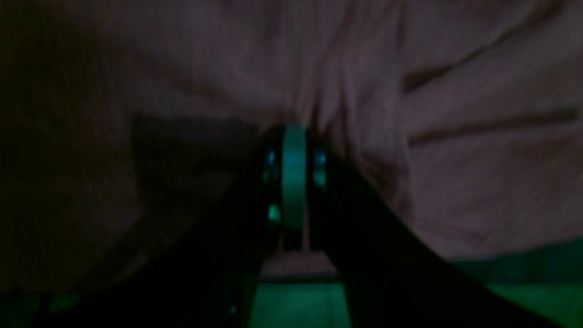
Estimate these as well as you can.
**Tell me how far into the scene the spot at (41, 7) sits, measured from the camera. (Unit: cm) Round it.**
10 centimetres.

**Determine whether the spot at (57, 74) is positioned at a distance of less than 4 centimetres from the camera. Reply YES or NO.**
NO.

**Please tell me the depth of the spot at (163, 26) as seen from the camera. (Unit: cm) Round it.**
10 centimetres.

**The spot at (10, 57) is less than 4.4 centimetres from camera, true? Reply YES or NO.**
NO.

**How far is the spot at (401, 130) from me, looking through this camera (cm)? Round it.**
13 centimetres.

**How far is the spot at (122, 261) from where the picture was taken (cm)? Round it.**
13 centimetres.

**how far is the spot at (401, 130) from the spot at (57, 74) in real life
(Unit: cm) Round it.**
14 centimetres.

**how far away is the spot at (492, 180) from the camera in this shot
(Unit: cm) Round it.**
14 centimetres.

